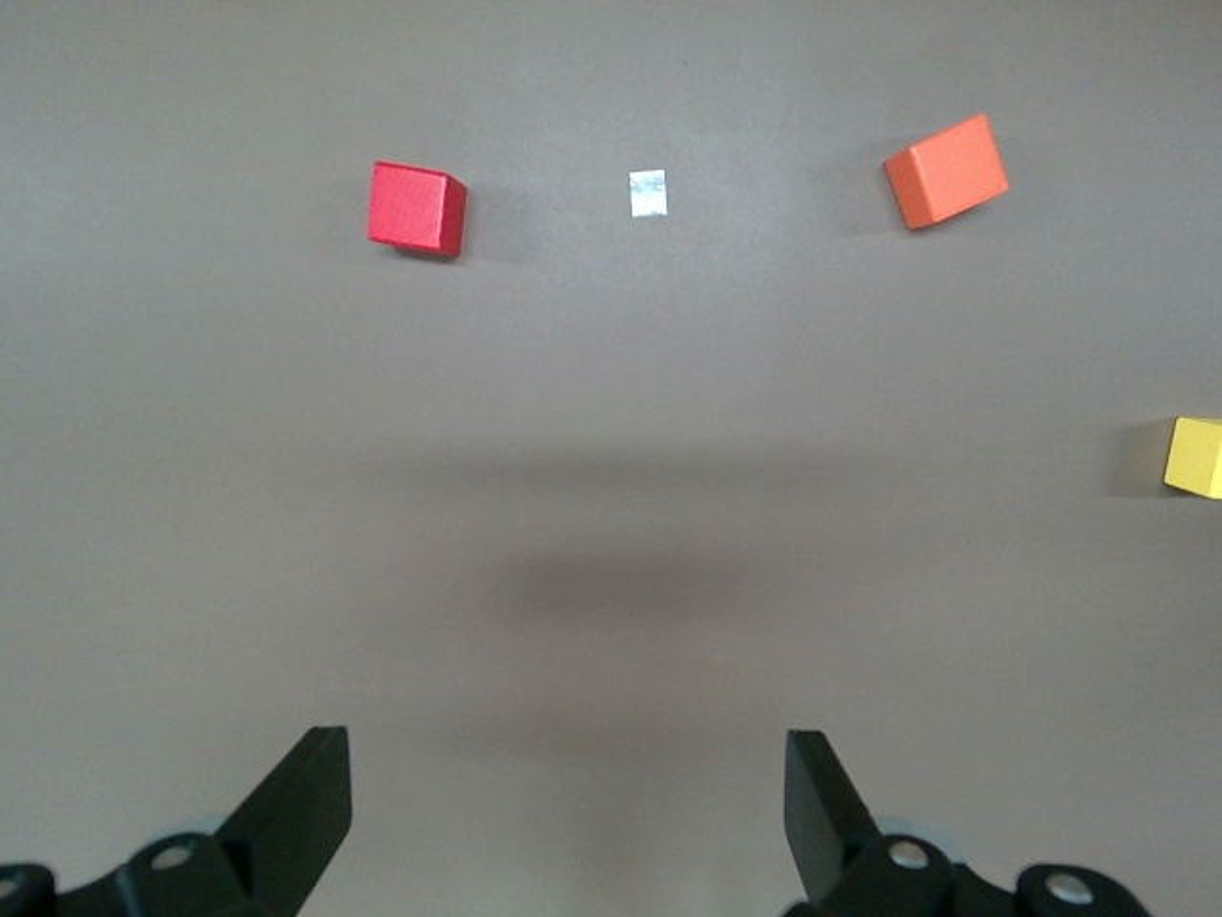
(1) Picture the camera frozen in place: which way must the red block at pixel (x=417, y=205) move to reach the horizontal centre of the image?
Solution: Right.
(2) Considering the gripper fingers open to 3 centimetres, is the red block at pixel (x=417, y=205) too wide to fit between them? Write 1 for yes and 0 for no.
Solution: 1
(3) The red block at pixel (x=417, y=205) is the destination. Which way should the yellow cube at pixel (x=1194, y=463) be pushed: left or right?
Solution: Left.
